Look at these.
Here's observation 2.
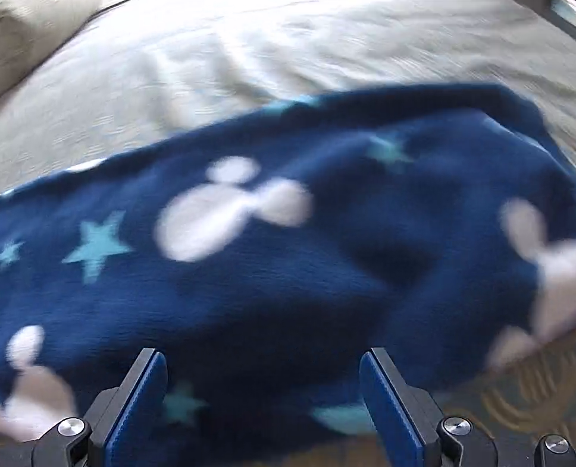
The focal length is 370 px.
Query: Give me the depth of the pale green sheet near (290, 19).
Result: 458 mm
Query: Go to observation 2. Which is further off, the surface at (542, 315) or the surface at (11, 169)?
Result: The surface at (11, 169)
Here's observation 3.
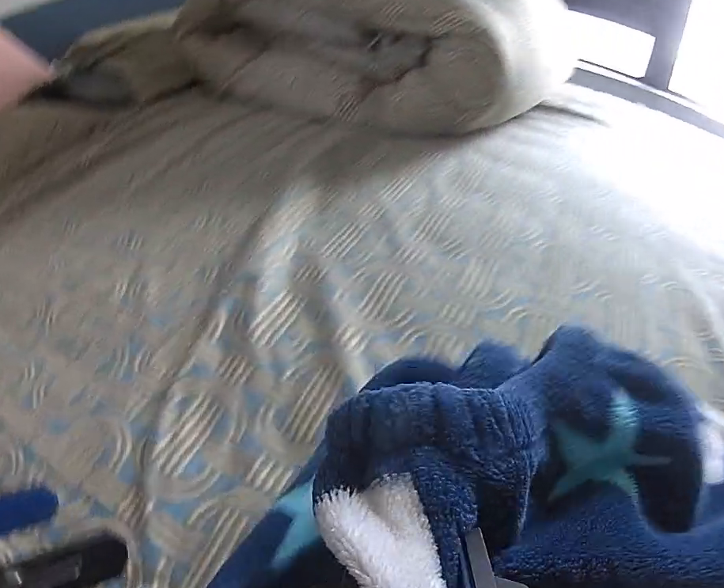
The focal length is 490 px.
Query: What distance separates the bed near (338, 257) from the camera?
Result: 432 mm
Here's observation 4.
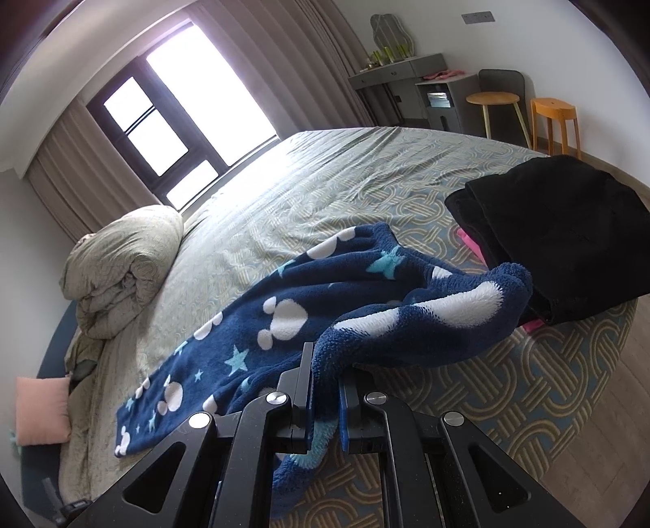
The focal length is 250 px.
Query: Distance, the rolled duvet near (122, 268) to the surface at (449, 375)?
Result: 1028 mm
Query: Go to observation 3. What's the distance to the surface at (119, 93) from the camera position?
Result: 848 mm
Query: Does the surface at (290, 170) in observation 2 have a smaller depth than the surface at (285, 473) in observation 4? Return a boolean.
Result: False
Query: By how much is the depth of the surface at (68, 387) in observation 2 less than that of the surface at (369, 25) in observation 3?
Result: 486 mm
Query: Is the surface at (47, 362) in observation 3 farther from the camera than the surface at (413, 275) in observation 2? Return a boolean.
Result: True
